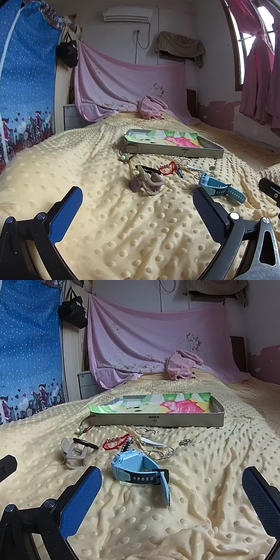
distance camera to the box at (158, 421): 38.3 cm
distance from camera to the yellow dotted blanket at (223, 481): 20.4 cm
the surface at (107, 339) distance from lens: 170.5 cm
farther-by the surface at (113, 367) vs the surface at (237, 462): 134.4 cm
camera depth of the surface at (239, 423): 35.3 cm
